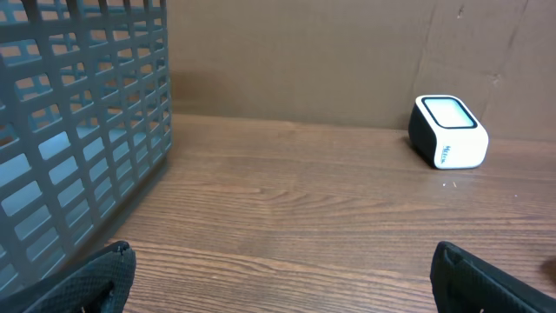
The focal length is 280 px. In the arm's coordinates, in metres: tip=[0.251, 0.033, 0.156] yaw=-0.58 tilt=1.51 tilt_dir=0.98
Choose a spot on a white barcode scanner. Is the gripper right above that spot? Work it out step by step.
White barcode scanner: pixel (448, 136)
Going straight down, the gripper lands: below the image
Offset right in the image: about 0.269 m
Offset up in the image: about 0.329 m
Image right, in the arm's axes = (cos(yaw), sin(yaw)) = (cos(-0.58), sin(-0.58)) = (0.836, -0.548)
Image up, in the arm's axes = (-sin(yaw), cos(yaw)) = (0.548, 0.836)
Move = offset right * image right + offset up * image up = 0.269 * (0.836, -0.548) + 0.329 * (0.548, 0.836) = (0.405, 0.128) m
Target = tip + move = (0.251, 0.033) + (0.405, 0.128) = (0.656, 0.161) m
Distance to move = sqrt(0.405^2 + 0.128^2) = 0.425 m
Lined up (within 0.02 m)? 0.425 >= 0.02, so no
